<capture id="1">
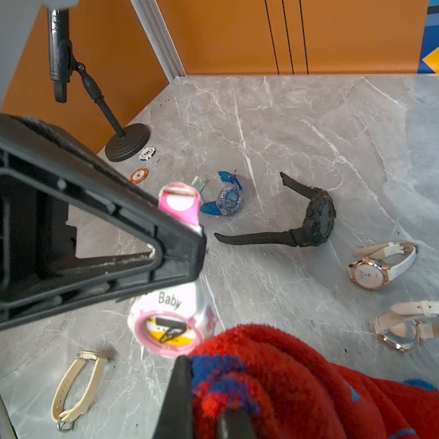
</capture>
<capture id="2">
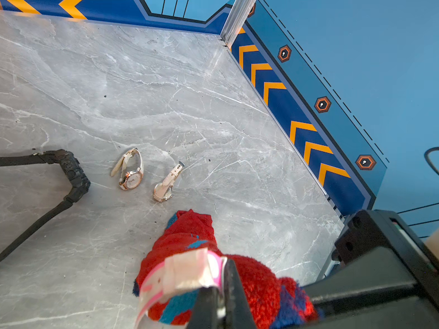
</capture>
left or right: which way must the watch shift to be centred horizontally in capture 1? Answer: left
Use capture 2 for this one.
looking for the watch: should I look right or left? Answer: left
